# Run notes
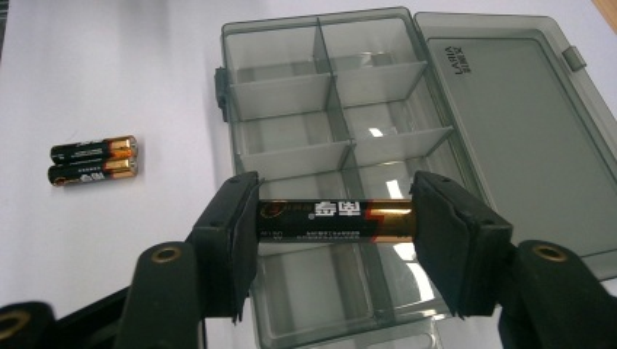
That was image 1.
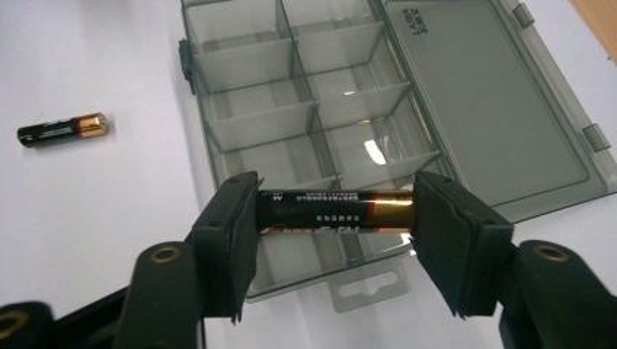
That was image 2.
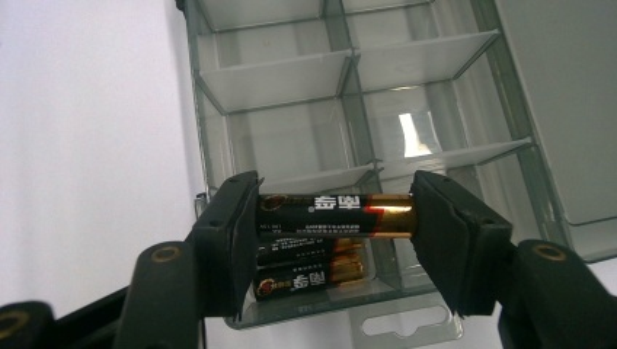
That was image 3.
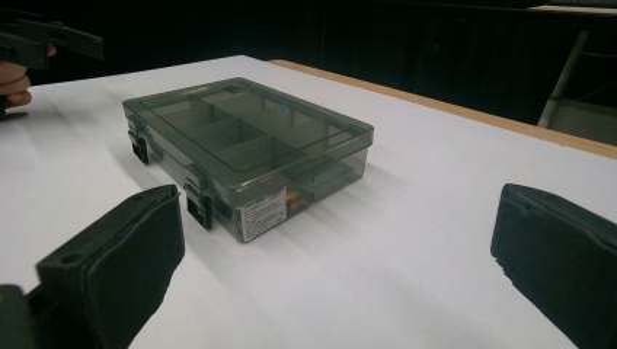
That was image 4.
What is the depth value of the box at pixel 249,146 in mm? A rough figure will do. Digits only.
233
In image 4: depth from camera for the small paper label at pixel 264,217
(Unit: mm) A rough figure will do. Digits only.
205
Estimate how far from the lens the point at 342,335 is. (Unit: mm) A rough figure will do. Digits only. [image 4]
155
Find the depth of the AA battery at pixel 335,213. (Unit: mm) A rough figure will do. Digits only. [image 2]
84
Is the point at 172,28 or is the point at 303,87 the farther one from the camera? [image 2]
point at 172,28
